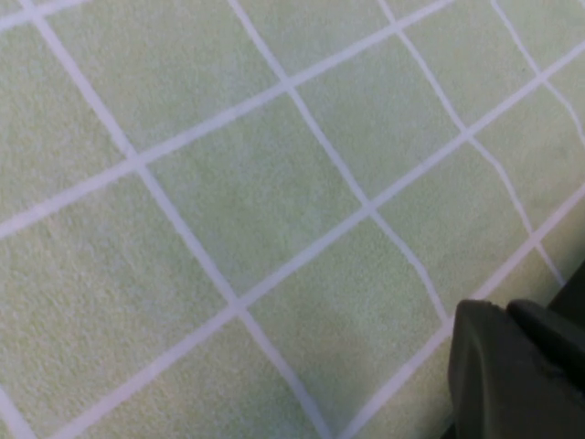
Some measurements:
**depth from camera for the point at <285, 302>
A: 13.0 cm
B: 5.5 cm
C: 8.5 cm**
A

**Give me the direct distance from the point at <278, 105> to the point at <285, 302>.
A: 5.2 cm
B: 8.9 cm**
A

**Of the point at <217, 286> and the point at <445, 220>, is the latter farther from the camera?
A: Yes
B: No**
A

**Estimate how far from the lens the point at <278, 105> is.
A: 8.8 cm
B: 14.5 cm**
B

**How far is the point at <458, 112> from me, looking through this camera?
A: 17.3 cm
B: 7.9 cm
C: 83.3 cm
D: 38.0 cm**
A

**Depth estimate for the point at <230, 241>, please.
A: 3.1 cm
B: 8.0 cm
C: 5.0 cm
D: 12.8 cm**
D

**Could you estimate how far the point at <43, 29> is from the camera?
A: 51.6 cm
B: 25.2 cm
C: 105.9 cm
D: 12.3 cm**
D

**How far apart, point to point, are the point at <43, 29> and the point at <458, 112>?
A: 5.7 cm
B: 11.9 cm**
B

